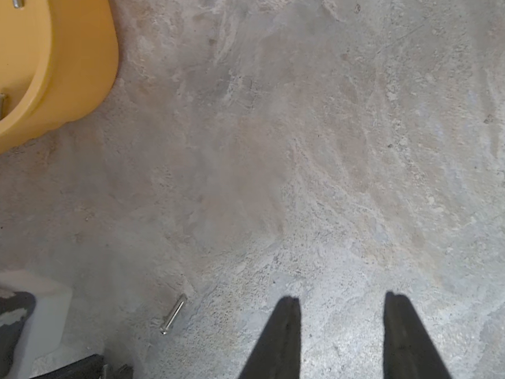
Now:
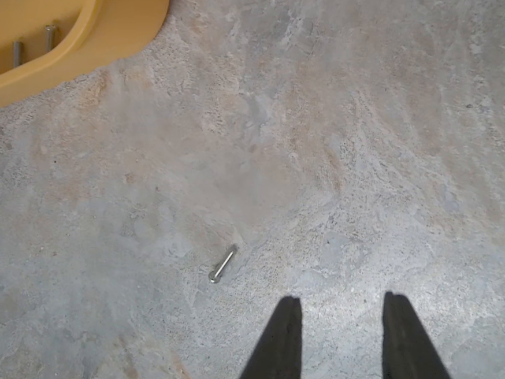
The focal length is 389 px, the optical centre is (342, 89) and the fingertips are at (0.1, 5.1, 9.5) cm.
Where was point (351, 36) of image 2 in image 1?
[286, 90]
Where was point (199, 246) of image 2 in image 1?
[150, 300]
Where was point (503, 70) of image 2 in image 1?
[415, 113]
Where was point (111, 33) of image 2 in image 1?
[62, 98]
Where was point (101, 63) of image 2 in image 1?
[51, 127]
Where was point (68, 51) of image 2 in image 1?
[19, 118]
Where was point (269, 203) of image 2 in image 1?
[217, 249]
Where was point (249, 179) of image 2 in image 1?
[197, 229]
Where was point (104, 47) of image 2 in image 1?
[54, 112]
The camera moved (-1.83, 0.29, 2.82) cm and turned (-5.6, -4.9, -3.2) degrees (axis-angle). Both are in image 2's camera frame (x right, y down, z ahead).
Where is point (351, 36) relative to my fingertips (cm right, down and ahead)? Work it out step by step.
Same point in image 1: (286, 90)
Lens distortion: small
Without the rotation = (286, 90) rotated by (5.6, 4.9, 3.2) degrees = (321, 50)
Shift in x = 321 - 351 = -30 px
Pixels from centre = 321 - 342 = -21 px
Depth = (focal length · move right - pixels from centre · move ahead) / shift = (389 · (-1.83) - (-21) · 2.82) / (-30) = (-711.87 - (-59.22)) / (-30) = -652.65 / (-30) = 21.8 cm
Right of the camera ≈ 0.5 cm
Down from the camera ≈ -2.8 cm
Offset = (right, down, depth) - fingertips = (0.5, -2.8, 21.8) - (0.1, 5.1, 9.5) = (0.4, -7.9, 12.3) cm
Between the fingers? no
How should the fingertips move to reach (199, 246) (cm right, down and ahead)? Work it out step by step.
Same point in image 1: (150, 300)
Lens distortion: small
Without the rotation = (150, 300) rotated by (5.6, 4.9, 3.2) degrees = (188, 237)
Shift in x = 188 - 199 = -11 px
Pixels from centre = 188 - 342 = -154 px
Depth = (focal length · move right - pixels from centre · move ahead) / shift = (389 · (-1.83) - (-154) · 2.82) / (-11) = (-711.87 - (-434.28)) / (-11) = -277.59 / (-11) = 25.2 cm
Right of the camera ≈ -9.2 cm
Down from the camera ≈ 9.5 cm
Offset = (right, down, depth) - fingertips = (-9.2, 9.5, 25.2) - (0.1, 5.1, 9.5) = (-9.3, 4.4, 15.7) cm
Between the fingers? no
